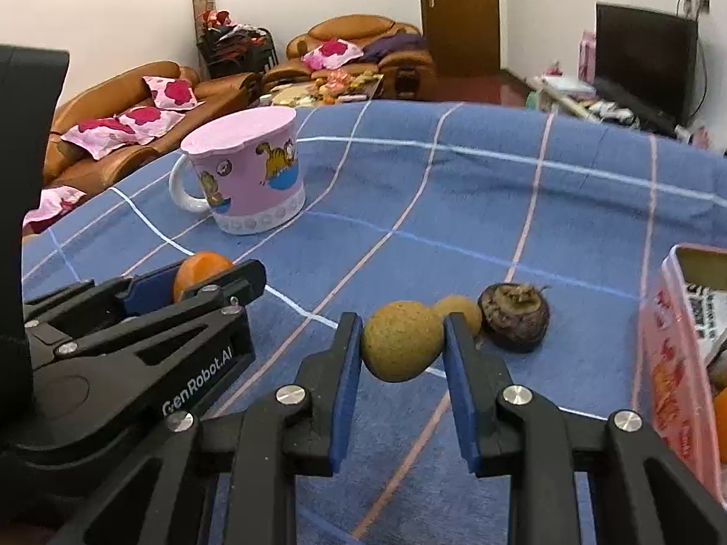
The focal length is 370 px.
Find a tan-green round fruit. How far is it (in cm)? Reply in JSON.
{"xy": [402, 336], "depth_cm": 10.5}
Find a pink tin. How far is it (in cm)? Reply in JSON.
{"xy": [683, 408], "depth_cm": 10.5}
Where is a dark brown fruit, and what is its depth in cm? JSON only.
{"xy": [514, 309], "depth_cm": 17.8}
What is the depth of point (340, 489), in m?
0.12
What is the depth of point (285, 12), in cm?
354.6
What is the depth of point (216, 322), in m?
0.10
